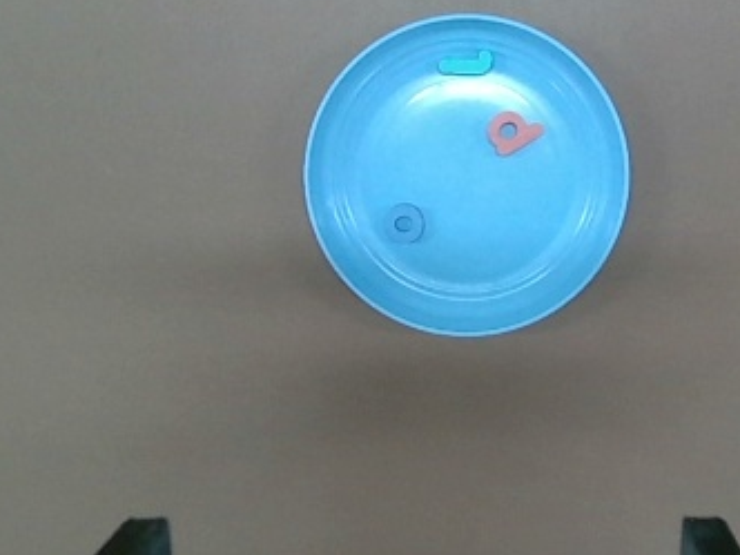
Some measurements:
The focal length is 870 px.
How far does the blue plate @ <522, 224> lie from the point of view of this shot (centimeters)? about 53.8 centimeters
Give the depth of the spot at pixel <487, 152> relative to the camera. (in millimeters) about 531 millimeters
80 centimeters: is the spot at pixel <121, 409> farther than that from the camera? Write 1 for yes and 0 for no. 0
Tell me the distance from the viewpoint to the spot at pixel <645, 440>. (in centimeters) about 56.6 centimeters
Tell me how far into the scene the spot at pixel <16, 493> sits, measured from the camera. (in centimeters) about 61.6 centimeters
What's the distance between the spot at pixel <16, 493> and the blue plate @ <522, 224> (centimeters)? about 37.9 centimeters
